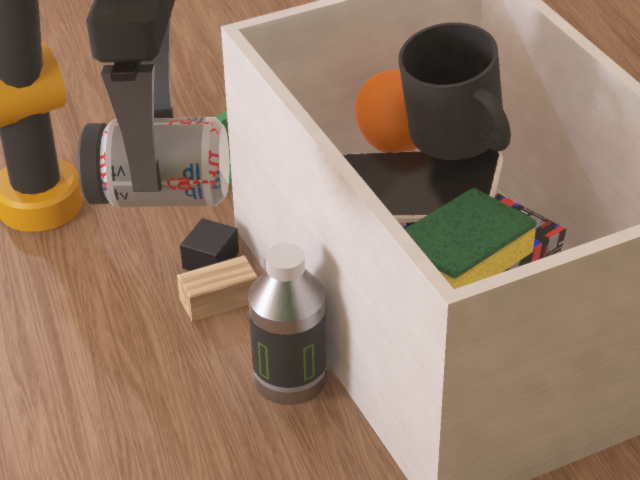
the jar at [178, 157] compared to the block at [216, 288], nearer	The jar.
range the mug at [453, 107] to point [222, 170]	23.8 cm.
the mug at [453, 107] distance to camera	109.9 cm.
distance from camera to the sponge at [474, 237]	105.7 cm.
